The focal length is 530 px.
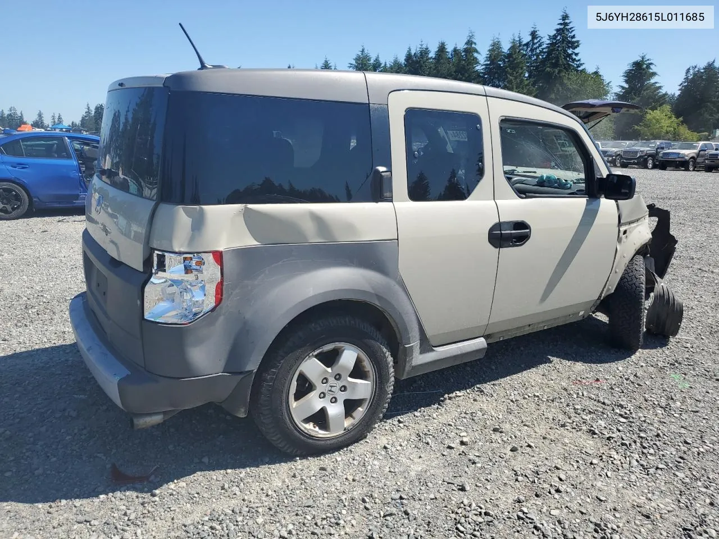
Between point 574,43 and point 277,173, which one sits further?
point 574,43

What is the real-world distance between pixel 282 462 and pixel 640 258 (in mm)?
3458

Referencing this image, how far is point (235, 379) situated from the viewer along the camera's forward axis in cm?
260

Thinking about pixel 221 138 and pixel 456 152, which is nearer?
pixel 221 138

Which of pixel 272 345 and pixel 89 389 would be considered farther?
pixel 89 389

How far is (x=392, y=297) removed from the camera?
298cm

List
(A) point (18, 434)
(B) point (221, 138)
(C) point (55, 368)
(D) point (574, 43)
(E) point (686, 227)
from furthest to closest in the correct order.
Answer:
(D) point (574, 43), (E) point (686, 227), (C) point (55, 368), (A) point (18, 434), (B) point (221, 138)

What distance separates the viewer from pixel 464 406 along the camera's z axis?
3629 mm

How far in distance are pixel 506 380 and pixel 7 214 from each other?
10196 mm

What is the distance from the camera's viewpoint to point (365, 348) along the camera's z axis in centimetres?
297

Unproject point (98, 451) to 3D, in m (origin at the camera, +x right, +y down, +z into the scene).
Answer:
(-1.46, 1.02, 2.98)

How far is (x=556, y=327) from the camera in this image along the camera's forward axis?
5148 mm

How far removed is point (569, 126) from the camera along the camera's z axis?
157 inches

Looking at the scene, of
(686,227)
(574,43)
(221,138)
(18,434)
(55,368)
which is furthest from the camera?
(574,43)

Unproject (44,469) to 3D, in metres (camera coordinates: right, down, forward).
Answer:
(-1.66, 1.06, 2.81)

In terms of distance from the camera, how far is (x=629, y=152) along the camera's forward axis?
110 ft

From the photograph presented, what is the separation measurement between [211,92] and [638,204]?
144 inches

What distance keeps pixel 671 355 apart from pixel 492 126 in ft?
8.77

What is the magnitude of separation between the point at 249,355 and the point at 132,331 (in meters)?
0.57

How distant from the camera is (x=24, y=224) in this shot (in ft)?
32.5

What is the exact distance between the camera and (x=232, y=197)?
2.53 meters

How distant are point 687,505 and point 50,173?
1123cm

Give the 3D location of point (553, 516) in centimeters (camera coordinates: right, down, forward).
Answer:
(94, 119, 258)
